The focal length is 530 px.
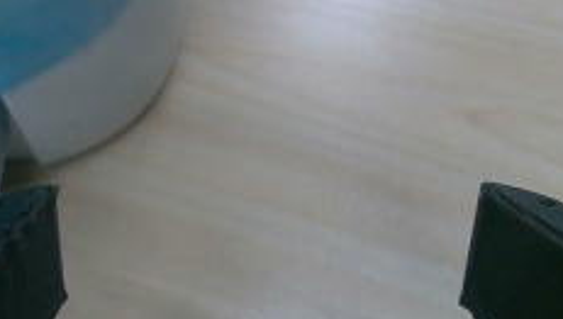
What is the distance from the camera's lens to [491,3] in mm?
202

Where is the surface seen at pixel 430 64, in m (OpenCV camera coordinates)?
(0.048, -0.031, 0.182)

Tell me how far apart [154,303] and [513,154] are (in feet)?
0.361

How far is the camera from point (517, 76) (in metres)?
0.181

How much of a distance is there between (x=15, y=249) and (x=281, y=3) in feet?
0.487

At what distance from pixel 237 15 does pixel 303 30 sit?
24 millimetres

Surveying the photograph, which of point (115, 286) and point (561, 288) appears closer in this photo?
point (561, 288)

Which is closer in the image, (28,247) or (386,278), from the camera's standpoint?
(28,247)

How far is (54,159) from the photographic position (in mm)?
147

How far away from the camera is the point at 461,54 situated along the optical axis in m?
0.186

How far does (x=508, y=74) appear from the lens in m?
0.182

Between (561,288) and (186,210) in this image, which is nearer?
(561,288)

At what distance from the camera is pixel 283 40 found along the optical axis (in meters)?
0.185

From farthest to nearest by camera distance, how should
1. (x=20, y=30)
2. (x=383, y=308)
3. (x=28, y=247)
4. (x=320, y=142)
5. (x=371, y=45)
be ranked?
1. (x=371, y=45)
2. (x=320, y=142)
3. (x=383, y=308)
4. (x=20, y=30)
5. (x=28, y=247)

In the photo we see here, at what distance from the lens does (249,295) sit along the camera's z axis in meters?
0.132

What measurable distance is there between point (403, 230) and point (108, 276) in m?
0.078

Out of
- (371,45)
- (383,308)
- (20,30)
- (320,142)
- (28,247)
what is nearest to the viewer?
(28,247)

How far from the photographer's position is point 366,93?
173mm

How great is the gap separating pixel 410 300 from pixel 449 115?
0.206 feet

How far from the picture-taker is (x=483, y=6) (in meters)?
0.201

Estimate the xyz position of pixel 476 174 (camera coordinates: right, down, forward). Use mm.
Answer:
(54, 4, 158)

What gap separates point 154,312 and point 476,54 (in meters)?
0.133

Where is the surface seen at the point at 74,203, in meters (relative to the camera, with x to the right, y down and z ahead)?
(-0.058, 0.012, 0.143)
